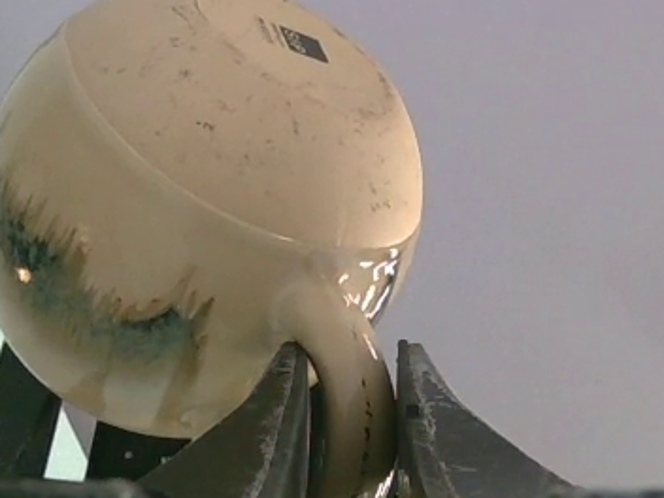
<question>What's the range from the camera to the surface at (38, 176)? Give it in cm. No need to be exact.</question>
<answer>Around 15 cm</answer>
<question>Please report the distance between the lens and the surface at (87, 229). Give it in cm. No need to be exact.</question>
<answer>Around 14 cm</answer>
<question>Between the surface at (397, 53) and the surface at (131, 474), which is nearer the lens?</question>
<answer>The surface at (131, 474)</answer>
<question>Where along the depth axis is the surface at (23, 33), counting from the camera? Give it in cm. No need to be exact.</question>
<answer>Around 62 cm</answer>
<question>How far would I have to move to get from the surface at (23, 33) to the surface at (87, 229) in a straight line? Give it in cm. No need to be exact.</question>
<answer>Around 55 cm</answer>
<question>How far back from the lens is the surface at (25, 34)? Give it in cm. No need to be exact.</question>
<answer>Around 62 cm</answer>
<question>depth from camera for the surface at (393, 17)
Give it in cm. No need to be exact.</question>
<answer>Around 66 cm</answer>
